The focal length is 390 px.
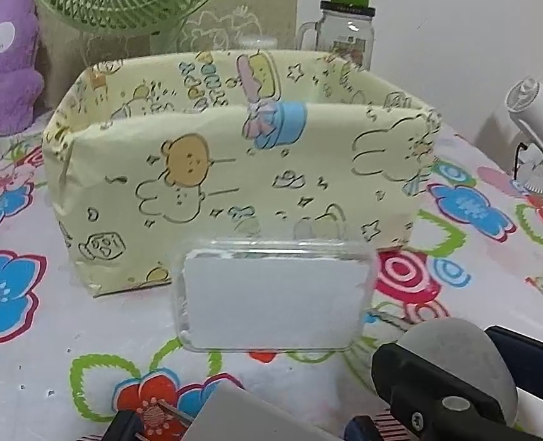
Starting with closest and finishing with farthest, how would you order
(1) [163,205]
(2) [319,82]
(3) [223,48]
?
1. (1) [163,205]
2. (2) [319,82]
3. (3) [223,48]

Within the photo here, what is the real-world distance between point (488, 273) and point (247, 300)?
180 mm

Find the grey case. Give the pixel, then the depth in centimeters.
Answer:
(458, 361), 11.3 centimeters

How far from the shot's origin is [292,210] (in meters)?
0.198

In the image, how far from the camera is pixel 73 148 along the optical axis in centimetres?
14.3

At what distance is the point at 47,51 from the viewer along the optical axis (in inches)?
19.14

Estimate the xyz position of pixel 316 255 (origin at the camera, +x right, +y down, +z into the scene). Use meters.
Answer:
(0.018, 0.014, 0.153)

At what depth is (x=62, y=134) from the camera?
0.466 feet

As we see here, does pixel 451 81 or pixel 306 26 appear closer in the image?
pixel 306 26

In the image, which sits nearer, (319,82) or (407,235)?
(407,235)

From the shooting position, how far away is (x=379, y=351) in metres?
0.120

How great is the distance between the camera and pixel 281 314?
0.164 metres

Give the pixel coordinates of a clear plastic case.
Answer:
(273, 294)

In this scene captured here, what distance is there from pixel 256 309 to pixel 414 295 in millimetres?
107

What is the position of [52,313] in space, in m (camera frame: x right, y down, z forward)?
(-0.122, 0.047, 0.188)

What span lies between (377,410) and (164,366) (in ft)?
0.332

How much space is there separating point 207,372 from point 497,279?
7.96 inches

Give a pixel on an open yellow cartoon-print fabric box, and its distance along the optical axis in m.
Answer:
[237,179], 0.177 m

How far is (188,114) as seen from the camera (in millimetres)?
154

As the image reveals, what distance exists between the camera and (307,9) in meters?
0.570
